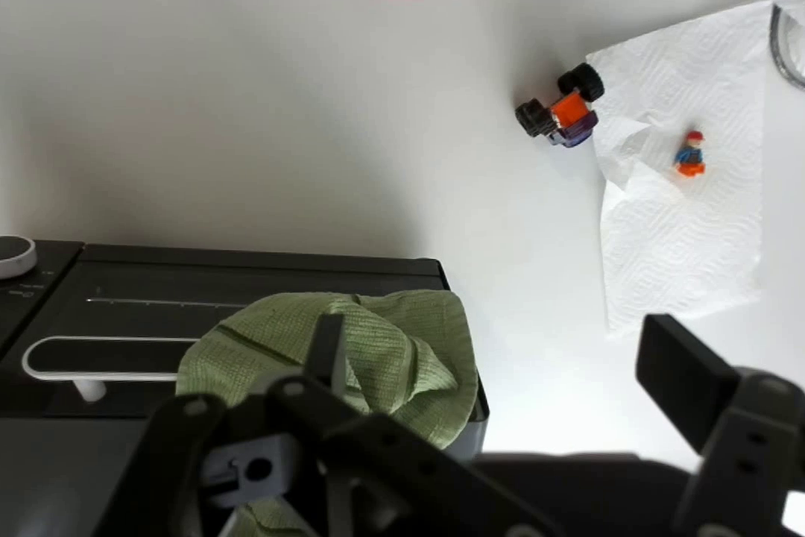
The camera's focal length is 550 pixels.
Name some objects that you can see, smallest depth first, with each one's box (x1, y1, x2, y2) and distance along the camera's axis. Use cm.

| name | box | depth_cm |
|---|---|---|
| green cloth | [177, 290, 479, 537] | 28.2 |
| toy truck | [515, 63, 604, 148] | 39.9 |
| toy minifigure | [675, 131, 705, 178] | 46.9 |
| white paper towel | [587, 2, 771, 333] | 51.1 |

